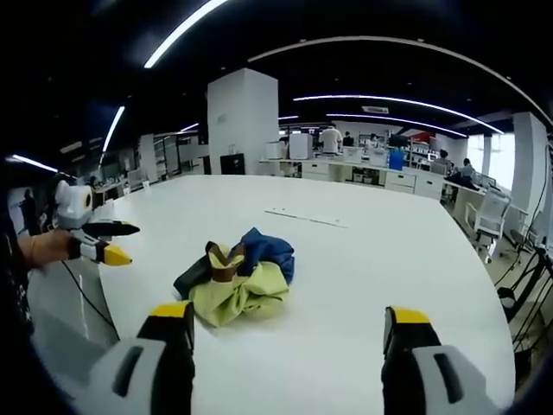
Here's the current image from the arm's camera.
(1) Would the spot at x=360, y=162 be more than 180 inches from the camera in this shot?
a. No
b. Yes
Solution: a.
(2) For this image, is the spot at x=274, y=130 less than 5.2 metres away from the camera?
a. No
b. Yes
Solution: b.
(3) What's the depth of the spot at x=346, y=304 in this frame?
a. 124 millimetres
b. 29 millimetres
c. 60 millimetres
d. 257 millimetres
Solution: d.
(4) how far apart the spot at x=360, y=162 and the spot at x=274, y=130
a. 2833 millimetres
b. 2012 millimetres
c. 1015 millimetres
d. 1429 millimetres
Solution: b.
